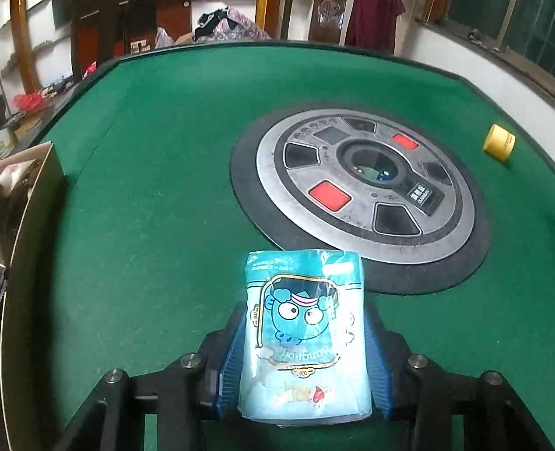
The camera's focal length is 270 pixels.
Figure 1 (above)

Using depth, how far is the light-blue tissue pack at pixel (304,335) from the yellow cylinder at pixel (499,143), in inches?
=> 13.2
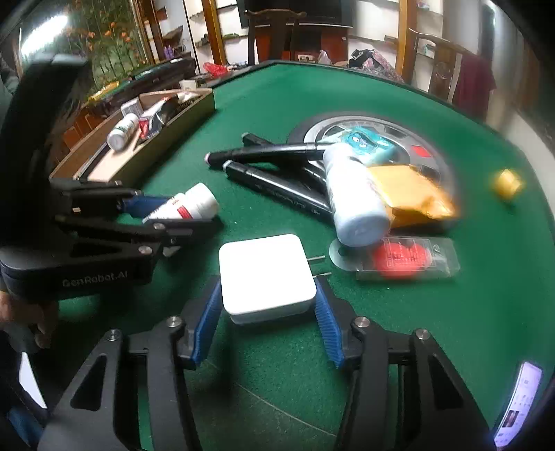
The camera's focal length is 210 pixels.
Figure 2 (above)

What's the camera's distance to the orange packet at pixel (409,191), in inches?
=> 5.4
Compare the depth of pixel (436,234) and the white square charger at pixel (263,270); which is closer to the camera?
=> white square charger at pixel (263,270)
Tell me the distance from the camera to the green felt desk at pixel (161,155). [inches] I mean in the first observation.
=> 8.2
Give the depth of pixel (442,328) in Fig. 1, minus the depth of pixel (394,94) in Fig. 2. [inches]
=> -8.4
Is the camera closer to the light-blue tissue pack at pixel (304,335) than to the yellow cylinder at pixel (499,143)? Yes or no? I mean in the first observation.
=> Yes
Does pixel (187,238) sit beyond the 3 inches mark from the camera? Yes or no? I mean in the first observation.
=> Yes
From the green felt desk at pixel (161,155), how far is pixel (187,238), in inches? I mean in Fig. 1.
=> 3.7
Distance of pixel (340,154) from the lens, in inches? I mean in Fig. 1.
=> 8.6
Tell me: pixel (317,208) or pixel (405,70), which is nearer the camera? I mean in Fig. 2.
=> pixel (317,208)
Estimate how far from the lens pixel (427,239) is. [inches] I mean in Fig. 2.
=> 5.1
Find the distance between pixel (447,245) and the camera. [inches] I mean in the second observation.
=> 4.9
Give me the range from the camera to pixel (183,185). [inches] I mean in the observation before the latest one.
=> 7.4
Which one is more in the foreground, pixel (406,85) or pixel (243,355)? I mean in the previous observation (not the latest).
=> pixel (243,355)
